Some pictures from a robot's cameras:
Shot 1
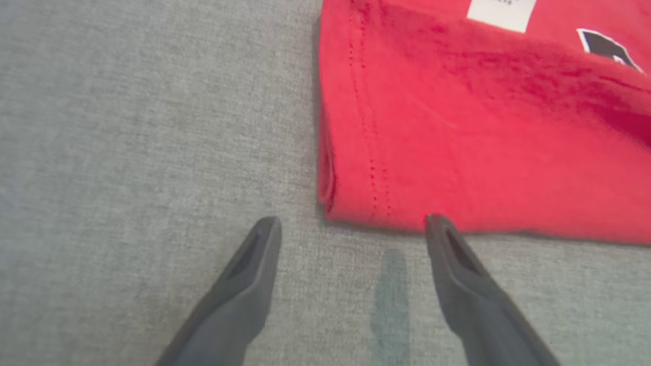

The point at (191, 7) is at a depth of 0.14 m.
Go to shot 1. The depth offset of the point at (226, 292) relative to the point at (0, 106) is -0.04 m.
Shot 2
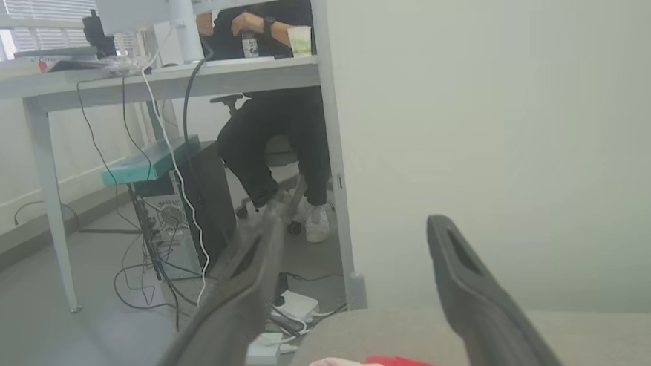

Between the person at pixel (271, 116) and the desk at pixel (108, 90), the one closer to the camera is the desk.
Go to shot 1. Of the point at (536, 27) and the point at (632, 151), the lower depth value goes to the point at (632, 151).
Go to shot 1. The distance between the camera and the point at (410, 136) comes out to 0.13 m.
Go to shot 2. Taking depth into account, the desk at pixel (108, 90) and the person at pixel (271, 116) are 0.77 m apart.
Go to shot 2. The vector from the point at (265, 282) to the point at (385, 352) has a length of 0.47 m.
